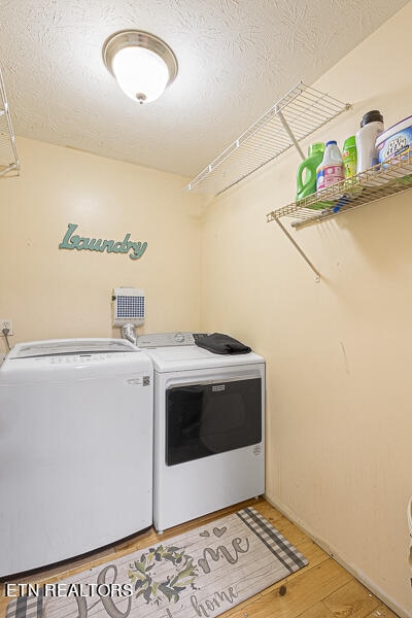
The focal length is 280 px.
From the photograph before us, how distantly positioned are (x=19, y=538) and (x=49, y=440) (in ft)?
1.40

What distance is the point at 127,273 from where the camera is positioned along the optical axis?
219 centimetres

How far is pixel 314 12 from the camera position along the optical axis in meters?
1.09

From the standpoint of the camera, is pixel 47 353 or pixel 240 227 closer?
pixel 47 353

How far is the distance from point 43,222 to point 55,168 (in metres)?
0.39

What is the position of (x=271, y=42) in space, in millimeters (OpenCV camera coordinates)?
(279, -1138, 1212)

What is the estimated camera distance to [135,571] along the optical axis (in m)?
1.29

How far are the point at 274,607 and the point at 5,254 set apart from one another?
229 centimetres

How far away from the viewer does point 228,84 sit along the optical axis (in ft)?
4.73

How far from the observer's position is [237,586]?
1.22 meters

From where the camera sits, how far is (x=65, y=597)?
3.84 ft

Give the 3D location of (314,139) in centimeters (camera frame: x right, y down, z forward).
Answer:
(56, -87, 146)

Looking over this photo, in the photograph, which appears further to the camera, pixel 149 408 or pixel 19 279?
pixel 19 279

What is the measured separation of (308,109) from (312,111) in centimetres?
2

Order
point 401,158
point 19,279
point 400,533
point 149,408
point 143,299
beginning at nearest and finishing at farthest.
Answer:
point 401,158
point 400,533
point 149,408
point 19,279
point 143,299

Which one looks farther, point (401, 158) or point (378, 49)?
point (378, 49)

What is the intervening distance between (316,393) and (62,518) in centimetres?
133

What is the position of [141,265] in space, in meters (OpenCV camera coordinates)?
(-0.51, -0.35, 2.24)

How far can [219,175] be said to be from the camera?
7.31ft

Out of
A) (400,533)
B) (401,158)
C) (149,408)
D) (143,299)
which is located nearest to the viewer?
(401,158)

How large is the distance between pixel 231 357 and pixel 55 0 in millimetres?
1719

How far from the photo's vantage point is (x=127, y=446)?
1422 millimetres

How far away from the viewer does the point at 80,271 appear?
202 cm
